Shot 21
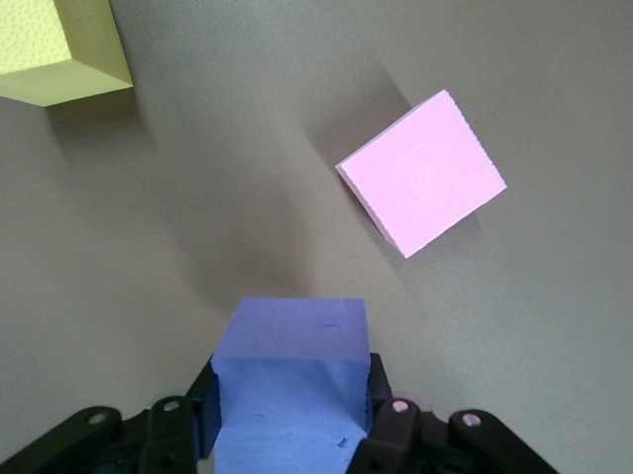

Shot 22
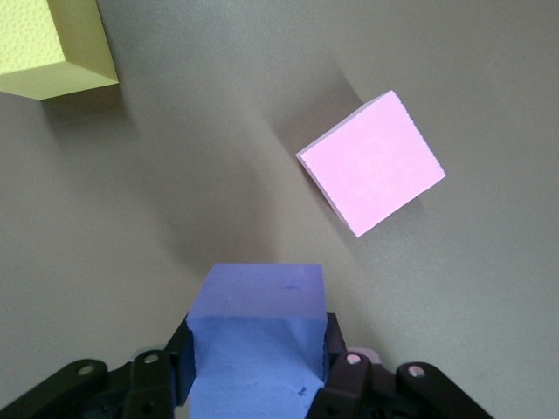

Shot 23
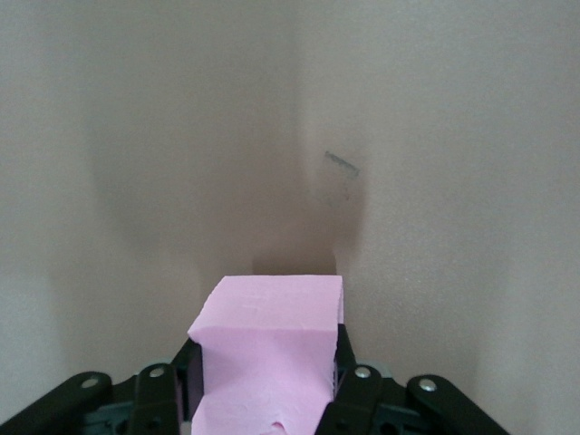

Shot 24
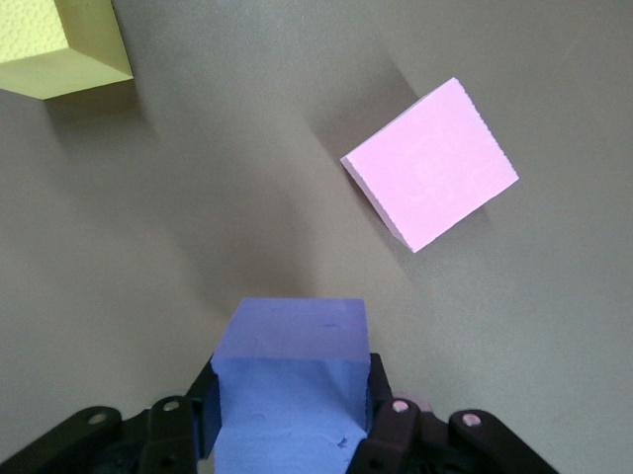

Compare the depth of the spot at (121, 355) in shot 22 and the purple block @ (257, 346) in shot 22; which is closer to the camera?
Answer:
The purple block @ (257, 346) in shot 22.
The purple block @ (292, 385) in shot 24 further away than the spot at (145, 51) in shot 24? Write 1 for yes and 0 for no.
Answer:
0
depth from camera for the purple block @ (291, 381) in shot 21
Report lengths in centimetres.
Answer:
Around 13.5 cm.
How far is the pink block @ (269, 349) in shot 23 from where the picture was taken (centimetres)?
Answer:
Around 12.4 cm.
